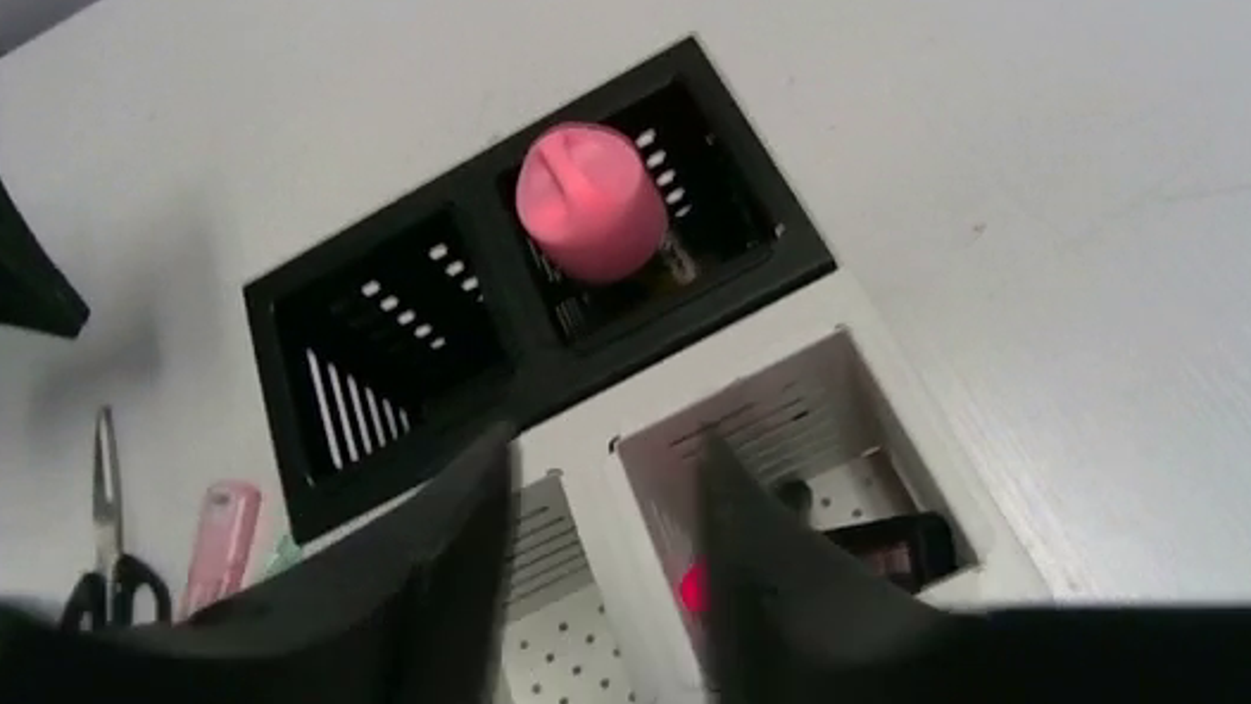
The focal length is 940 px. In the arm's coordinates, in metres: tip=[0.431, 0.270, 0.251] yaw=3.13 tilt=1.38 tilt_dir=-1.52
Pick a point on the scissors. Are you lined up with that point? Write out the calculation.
Scissors: pixel (103, 600)
Spot straight below the gripper: (816, 661)
Gap right in the picture: about -0.352 m
Gap up in the picture: about 0.044 m
Picture right, in the arm's axes = (cos(yaw), sin(yaw)) = (cos(3.13), sin(3.13)) = (-1.000, 0.012)
Picture up, in the arm's axes = (-sin(yaw), cos(yaw)) = (-0.012, -1.000)
Move = gap right * picture right + gap up * picture up = -0.352 * (-1.000, 0.012) + 0.044 * (-0.012, -1.000) = (0.351, -0.048) m
Goal = tip + move = (0.431, 0.270) + (0.351, -0.048) = (0.782, 0.222) m
Distance to move = sqrt(0.351^2 + (-0.048)^2) = 0.354 m
Lined up (within 0.02 m)? 0.354 >= 0.02, so no
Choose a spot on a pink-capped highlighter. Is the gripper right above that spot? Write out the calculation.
Pink-capped highlighter: pixel (229, 505)
Spot straight below the gripper: (816, 661)
Gap right in the picture: about -0.277 m
Gap up in the picture: about 0.084 m
Picture right, in the arm's axes = (cos(yaw), sin(yaw)) = (cos(3.13), sin(3.13)) = (-1.000, 0.012)
Picture up, in the arm's axes = (-sin(yaw), cos(yaw)) = (-0.012, -1.000)
Move = gap right * picture right + gap up * picture up = -0.277 * (-1.000, 0.012) + 0.084 * (-0.012, -1.000) = (0.276, -0.087) m
Goal = tip + move = (0.431, 0.270) + (0.276, -0.087) = (0.707, 0.183) m
Distance to move = sqrt(0.276^2 + (-0.087)^2) = 0.289 m
Lined up (within 0.02 m)? 0.289 >= 0.02, so no
